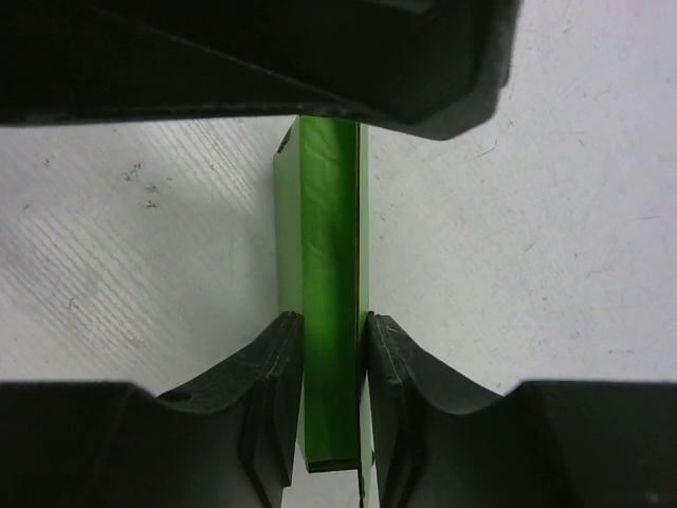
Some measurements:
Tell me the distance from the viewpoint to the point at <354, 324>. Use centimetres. Somewhere near 14.1 cm.
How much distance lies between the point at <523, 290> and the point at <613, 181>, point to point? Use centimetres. Straight line: 10.7 cm.
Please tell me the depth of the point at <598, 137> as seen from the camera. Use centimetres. It's 28.4 cm away.
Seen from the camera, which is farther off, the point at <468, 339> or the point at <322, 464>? It would be the point at <468, 339>.
